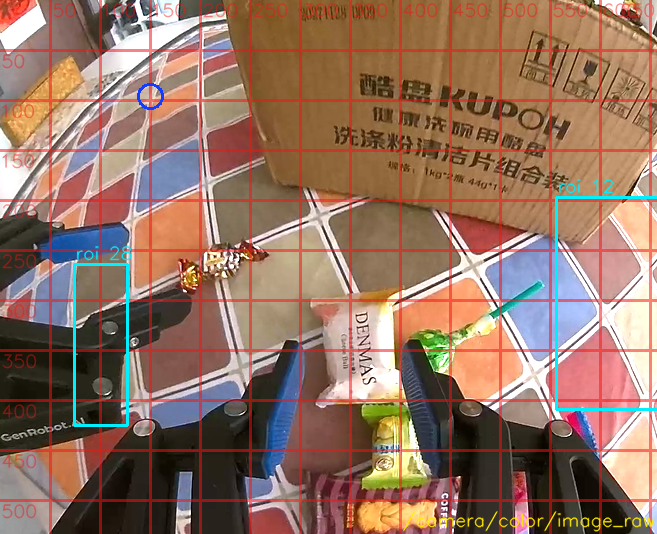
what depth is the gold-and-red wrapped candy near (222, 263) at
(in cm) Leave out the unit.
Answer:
18.1
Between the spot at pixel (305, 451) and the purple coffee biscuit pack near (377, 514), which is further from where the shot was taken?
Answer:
spot at pixel (305, 451)
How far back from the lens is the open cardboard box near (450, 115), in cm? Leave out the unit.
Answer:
12.8
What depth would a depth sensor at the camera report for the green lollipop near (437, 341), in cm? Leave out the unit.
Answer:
13.9
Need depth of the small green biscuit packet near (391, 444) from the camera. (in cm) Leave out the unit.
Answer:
12.5
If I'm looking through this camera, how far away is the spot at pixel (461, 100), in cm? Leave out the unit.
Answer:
11.8
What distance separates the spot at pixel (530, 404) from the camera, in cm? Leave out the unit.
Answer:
13.5
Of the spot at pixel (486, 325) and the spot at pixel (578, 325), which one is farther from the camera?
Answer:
spot at pixel (578, 325)
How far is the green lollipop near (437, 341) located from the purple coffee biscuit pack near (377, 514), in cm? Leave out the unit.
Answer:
9.1
